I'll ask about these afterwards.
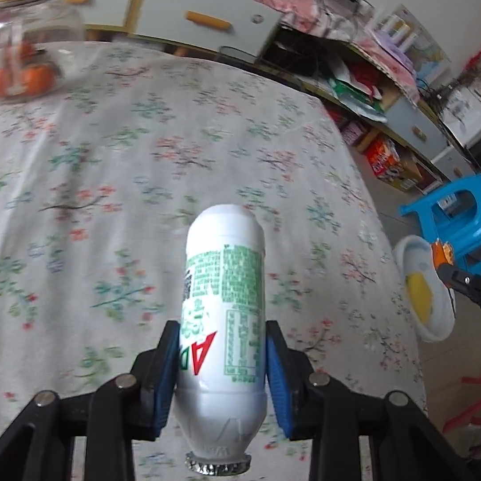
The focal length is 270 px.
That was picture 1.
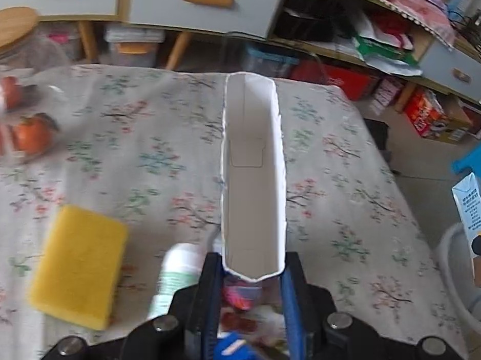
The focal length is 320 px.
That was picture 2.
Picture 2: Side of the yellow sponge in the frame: left.
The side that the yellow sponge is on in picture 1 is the right.
